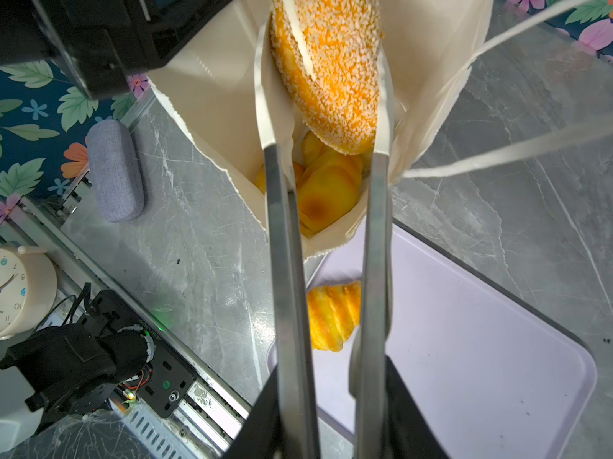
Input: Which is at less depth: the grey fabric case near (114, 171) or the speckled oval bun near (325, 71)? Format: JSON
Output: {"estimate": "speckled oval bun"}
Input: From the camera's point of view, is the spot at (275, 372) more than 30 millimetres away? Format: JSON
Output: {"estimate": true}
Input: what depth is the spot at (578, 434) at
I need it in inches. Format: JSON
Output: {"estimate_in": 12.1}
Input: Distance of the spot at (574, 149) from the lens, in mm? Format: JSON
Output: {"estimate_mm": 341}
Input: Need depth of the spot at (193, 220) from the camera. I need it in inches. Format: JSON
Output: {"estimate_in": 17.2}
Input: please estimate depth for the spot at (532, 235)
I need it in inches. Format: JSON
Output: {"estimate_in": 13.4}
